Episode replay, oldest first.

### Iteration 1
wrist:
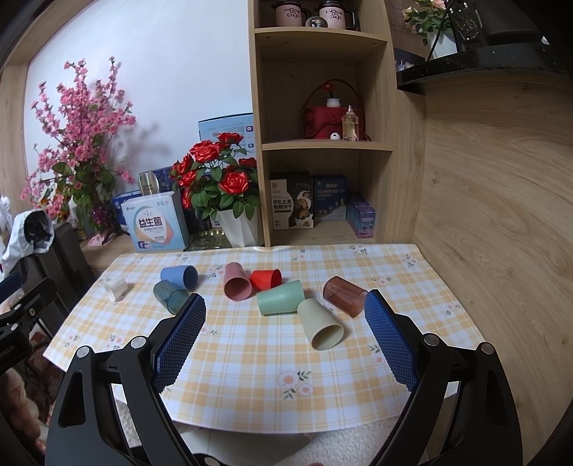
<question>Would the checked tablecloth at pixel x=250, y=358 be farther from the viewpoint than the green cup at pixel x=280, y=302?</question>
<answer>nope</answer>

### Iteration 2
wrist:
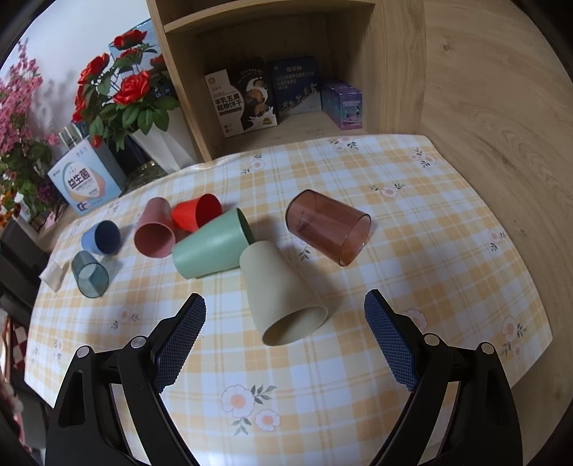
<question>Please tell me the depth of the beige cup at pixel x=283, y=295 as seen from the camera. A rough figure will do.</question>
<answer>approx. 19 cm</answer>
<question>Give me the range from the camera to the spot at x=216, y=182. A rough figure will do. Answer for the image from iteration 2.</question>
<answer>approx. 44 cm</answer>

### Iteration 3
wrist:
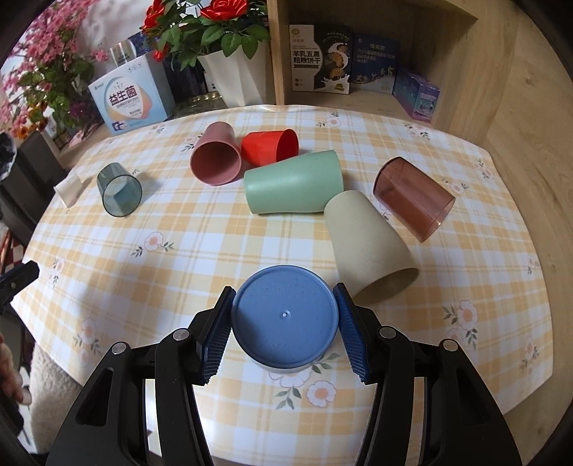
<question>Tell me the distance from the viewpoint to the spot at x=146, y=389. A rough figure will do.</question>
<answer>approx. 16 cm</answer>
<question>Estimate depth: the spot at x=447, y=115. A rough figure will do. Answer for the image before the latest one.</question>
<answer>approx. 33 cm</answer>
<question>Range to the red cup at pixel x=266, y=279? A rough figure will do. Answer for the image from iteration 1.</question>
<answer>approx. 55 cm</answer>

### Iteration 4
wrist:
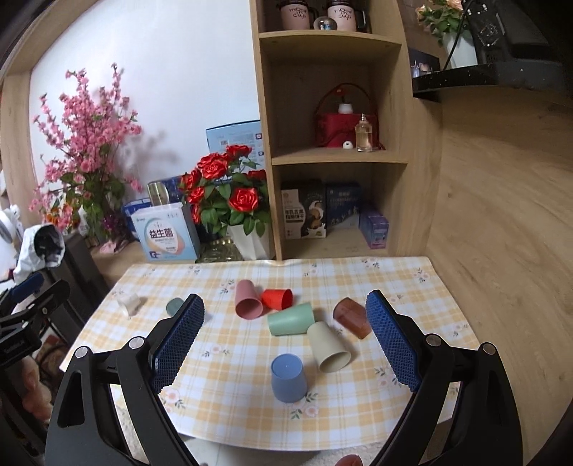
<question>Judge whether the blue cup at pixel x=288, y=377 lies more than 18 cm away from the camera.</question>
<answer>yep</answer>
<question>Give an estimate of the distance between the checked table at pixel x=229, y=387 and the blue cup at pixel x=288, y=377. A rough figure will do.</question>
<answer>approx. 17 cm</answer>
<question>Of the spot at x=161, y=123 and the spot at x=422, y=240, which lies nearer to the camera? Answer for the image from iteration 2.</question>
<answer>the spot at x=422, y=240</answer>
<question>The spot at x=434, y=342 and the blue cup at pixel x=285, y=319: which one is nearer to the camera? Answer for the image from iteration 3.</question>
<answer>the blue cup at pixel x=285, y=319</answer>
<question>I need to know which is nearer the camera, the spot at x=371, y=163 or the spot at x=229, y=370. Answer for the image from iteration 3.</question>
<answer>the spot at x=229, y=370</answer>
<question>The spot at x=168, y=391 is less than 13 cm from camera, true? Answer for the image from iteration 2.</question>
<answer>nope</answer>
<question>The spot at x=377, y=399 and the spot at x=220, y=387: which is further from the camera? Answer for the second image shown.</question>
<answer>the spot at x=220, y=387</answer>
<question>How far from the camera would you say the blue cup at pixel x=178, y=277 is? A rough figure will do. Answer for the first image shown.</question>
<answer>approx. 56 cm</answer>
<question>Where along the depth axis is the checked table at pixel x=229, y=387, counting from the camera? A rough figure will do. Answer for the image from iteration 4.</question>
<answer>approx. 38 cm</answer>
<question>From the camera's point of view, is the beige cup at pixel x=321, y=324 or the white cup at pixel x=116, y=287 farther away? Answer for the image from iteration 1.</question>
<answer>the white cup</answer>
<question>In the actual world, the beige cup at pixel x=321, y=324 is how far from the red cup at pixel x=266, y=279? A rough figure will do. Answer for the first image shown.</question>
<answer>approx. 21 cm</answer>
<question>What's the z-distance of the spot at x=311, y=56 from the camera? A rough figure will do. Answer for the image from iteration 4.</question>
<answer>approx. 61 cm</answer>
